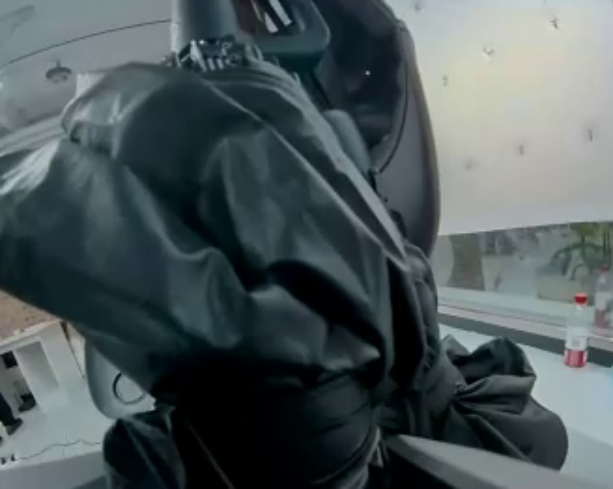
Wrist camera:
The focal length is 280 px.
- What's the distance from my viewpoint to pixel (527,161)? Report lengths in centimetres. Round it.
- 72 centimetres
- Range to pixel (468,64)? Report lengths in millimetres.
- 802 millimetres
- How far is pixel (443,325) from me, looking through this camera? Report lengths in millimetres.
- 1061 millimetres
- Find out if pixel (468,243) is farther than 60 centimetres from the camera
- yes
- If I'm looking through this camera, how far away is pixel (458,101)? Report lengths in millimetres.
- 874 millimetres
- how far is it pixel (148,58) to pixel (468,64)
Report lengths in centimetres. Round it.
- 262 centimetres
